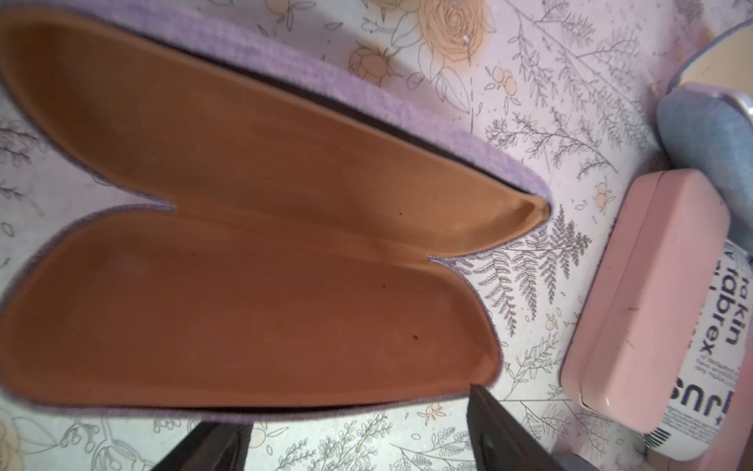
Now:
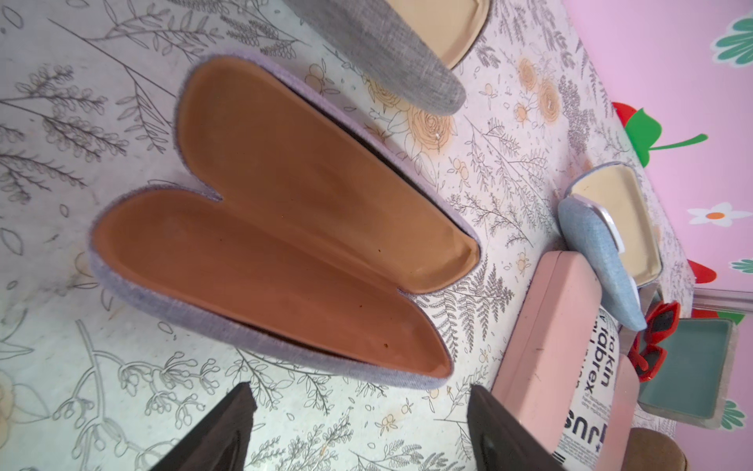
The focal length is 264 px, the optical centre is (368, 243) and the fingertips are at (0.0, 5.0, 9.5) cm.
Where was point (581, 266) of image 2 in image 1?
[698, 188]
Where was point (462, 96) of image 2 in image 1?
out of view
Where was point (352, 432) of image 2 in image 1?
[391, 425]
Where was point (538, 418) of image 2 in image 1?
[632, 392]
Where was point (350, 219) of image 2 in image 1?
[351, 185]
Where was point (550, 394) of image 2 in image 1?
[649, 363]
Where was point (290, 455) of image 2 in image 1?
[322, 456]
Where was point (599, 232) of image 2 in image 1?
[733, 132]
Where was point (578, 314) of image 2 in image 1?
[692, 256]
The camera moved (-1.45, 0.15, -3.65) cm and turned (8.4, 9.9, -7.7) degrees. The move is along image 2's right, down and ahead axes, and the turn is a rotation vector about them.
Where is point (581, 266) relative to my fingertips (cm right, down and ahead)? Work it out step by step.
Same point in image 1: (698, 188)
Lens distortion: small
With the camera's turn undone = (698, 188) rotated by (-8.4, -9.9, 7.7) degrees = (601, 267)
Shift in x = 601 − 581 = 20 px
Pixels from centre = 601 − 368 = 233 px
Depth = (focal length × move right − pixels from centre × move ahead) / shift = (264 × (-1.45) − 233 × (-3.65)) / 20 = (-382.8 − (-850.45)) / 20 = 467.65 / 20 = 23.4 cm
Right of the camera ≈ 19.0 cm
Down from the camera ≈ 1.9 cm
Offset = (right, down, depth) − fingertips = (19.0, 1.9, 23.4) − (0.0, 5.0, 9.5) = (19.0, -3.1, 13.9) cm
If I closed now, would that point be between the fingertips? no
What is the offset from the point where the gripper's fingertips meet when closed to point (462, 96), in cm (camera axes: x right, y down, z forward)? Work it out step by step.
Same point in image 1: out of view, so can't triangulate
Depth by eye ≈ 14.1 cm
Right of the camera ≈ 5.1 cm
Down from the camera ≈ -7.3 cm
Offset = (right, down, depth) − fingertips = (5.1, -7.3, 14.1) − (0.0, 5.0, 9.5) = (5.1, -12.3, 4.6) cm
If I closed now, would that point be between the fingertips? no
